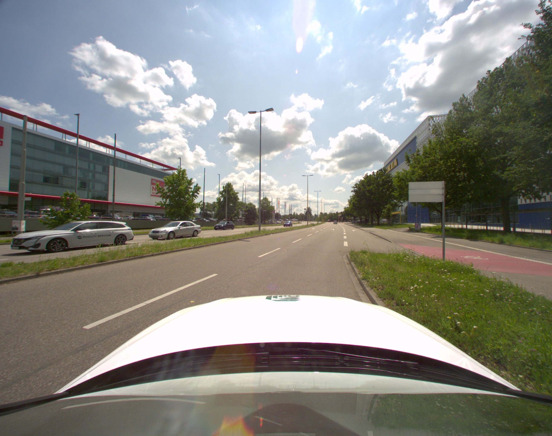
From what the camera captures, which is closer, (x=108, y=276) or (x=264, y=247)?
(x=108, y=276)

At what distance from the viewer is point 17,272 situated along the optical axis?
4951mm

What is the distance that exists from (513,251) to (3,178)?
310ft

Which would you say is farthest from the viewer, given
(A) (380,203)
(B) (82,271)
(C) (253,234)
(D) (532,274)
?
(A) (380,203)

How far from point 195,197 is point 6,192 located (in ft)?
194

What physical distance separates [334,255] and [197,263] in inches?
229

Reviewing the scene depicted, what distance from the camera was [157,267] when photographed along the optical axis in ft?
20.3

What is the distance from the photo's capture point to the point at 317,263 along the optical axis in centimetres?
749

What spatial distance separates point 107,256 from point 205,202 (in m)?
33.9

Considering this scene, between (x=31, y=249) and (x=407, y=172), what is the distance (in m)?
41.6

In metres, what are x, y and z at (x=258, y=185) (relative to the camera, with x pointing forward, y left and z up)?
(20.31, 2.06, 3.05)

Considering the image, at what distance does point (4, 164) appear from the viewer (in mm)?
53617

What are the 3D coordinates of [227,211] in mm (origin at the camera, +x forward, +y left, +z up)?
(49512, 12512, 1198)

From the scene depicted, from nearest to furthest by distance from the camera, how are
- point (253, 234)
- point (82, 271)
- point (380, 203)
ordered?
point (82, 271), point (253, 234), point (380, 203)

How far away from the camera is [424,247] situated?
12462mm

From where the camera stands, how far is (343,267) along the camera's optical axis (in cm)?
697

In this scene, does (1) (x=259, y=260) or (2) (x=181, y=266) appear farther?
(1) (x=259, y=260)

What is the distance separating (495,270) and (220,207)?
153 feet

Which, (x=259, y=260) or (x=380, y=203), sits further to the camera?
(x=380, y=203)

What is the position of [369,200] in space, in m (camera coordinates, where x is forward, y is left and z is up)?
(52.68, -22.87, 4.04)

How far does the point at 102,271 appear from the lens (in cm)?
562

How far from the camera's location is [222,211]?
162 feet

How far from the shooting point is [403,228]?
3413 centimetres
